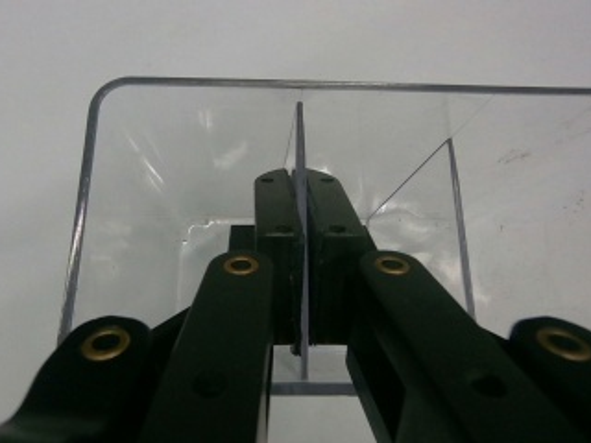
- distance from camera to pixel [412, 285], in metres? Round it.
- Estimated at 0.07 m.
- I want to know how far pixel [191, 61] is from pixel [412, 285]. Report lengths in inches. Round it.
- It comes to 8 in.
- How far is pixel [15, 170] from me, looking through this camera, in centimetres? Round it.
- Maybe 19 cm.
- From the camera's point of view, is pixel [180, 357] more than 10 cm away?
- no
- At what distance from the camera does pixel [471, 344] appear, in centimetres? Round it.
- 6 cm or so.
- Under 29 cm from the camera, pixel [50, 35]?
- yes
